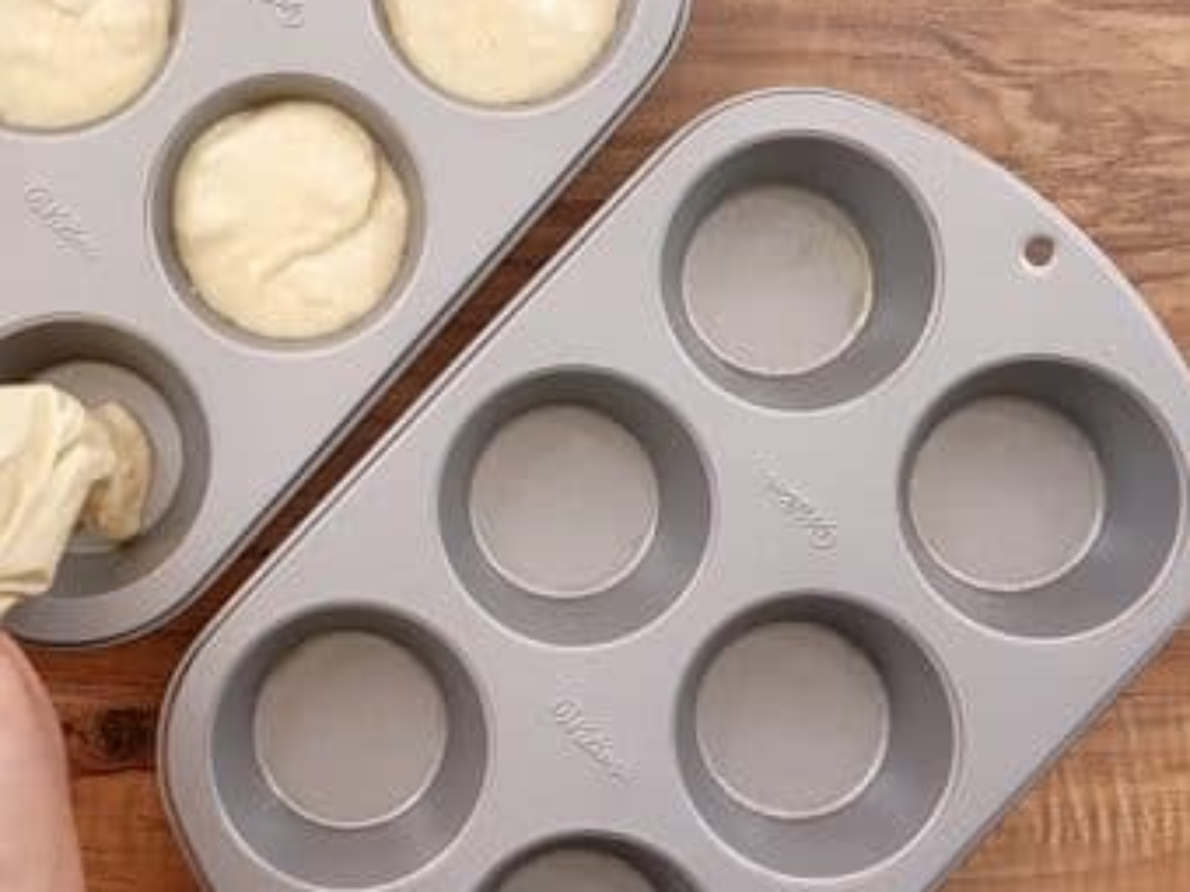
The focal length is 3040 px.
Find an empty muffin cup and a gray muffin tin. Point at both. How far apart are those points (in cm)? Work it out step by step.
Empty muffin cup: at (813, 736), depth ≈ 82.9 cm
Gray muffin tin: at (222, 57), depth ≈ 79.1 cm
Gap in the image plane ≈ 24.2 cm
Depth gap = 82.9 − 79.1 = 3.8 cm
Distance = √(gap in the image plane² + depth gap²) = √(24.2² + 3.8²) = 24.5 cm
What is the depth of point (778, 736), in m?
0.829
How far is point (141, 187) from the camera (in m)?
0.784
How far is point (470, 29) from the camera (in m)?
0.808
